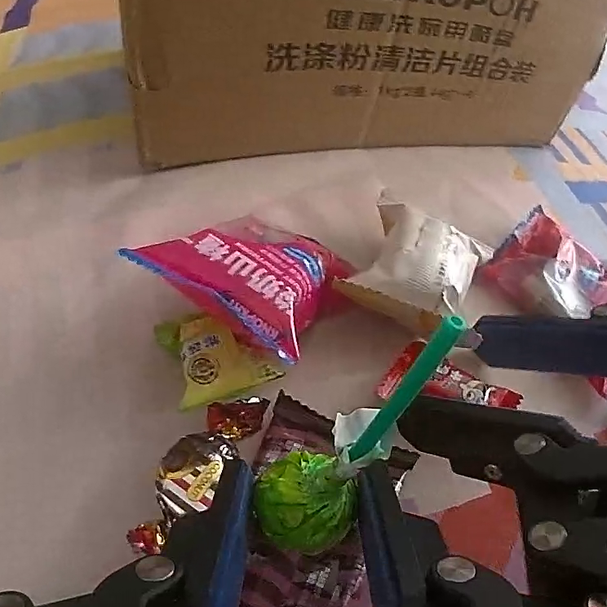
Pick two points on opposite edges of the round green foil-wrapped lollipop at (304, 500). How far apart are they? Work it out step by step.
Physical span: about 2.3 cm
Opposite edges: (298, 551), (311, 453)
Span in pixels = sqrt((311 - 298)^2 + (551 - 453)^2) = 99 px
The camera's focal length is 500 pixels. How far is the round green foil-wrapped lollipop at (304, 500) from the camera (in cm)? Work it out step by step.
Distance from the camera = focal length * physical span / span in pixels = 500 * 2.3 / 99 = 11.6 cm
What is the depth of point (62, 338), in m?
0.156
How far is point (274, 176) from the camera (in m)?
0.208
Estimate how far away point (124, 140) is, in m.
0.213
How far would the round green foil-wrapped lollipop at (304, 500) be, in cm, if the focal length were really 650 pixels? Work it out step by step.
Distance from the camera = focal length * physical span / span in pixels = 650 * 2.3 / 99 = 15.1 cm
